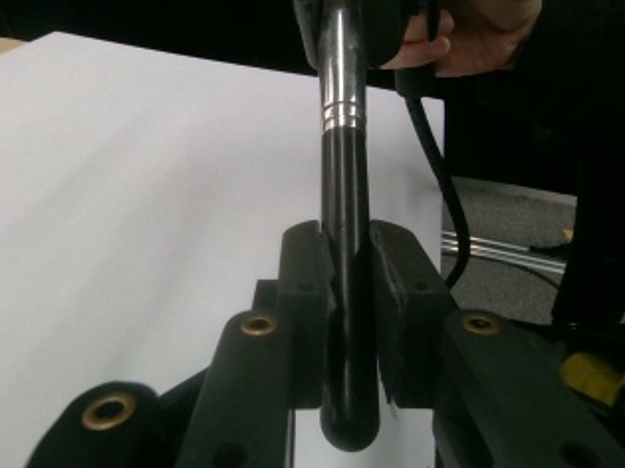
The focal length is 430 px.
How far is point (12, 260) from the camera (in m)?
0.255
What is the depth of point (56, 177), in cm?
32.1
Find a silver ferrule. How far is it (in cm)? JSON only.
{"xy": [342, 76], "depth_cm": 11.2}
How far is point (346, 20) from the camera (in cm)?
12.1
